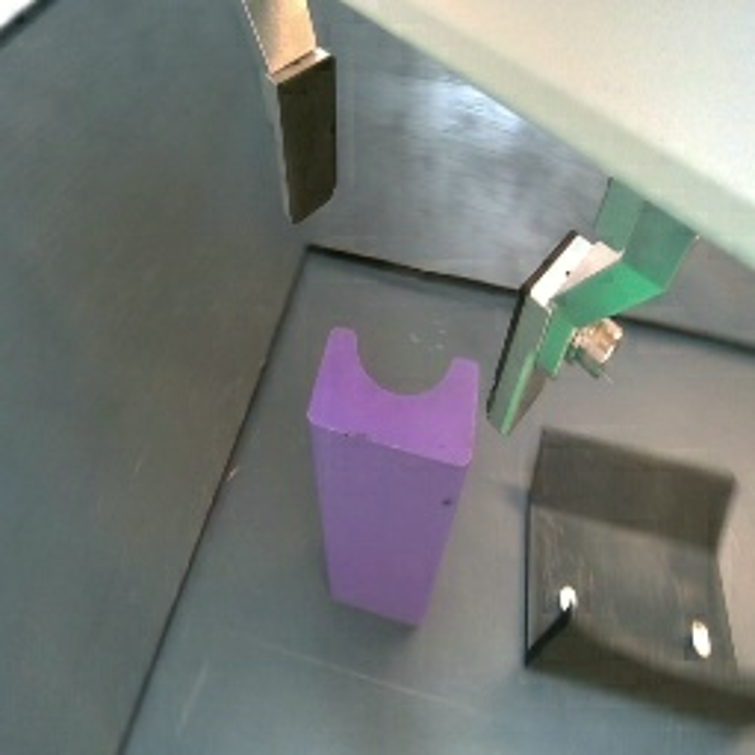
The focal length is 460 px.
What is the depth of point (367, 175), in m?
0.40
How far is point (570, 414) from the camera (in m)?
0.35
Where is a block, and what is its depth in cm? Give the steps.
Position in the image: (390, 467)
Edge pixels: (313, 460), (459, 497)
Span in the image = √((459 − 313)² + (497 − 460)²) = 151 px
Physical span ≈ 5.7 cm
Distance from the camera = focal length × physical span / span in the image = 460 × 5.7 / 151 = 17.4 cm
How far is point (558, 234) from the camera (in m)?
0.38
